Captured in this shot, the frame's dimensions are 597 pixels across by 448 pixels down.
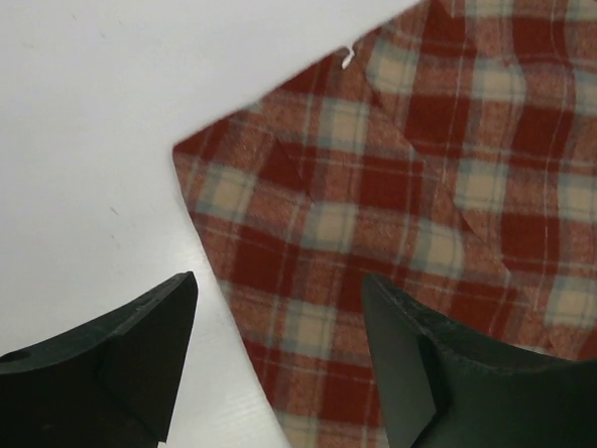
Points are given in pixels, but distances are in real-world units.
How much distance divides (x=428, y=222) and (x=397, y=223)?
0.088 ft

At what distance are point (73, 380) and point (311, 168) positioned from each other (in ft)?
0.949

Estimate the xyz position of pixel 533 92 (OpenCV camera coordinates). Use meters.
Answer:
(0.210, -0.117, 0.354)

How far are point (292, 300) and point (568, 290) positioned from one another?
0.242 m

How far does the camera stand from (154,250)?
336 millimetres

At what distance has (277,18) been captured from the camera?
1.160 feet

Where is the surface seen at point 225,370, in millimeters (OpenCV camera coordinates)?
(-62, 123, 328)

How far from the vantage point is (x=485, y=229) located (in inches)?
13.51

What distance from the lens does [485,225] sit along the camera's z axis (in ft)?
1.127

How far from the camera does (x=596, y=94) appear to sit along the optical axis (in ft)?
1.164

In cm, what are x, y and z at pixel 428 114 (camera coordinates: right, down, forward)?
(11.3, -9.6, 34.8)

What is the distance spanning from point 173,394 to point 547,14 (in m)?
0.428

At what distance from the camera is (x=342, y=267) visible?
33.6 centimetres

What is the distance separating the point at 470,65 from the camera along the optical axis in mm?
354

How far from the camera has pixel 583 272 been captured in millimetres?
346

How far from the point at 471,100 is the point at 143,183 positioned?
11.68 inches

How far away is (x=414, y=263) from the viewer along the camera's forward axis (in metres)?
0.340

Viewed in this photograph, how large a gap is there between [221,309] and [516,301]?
0.254 metres
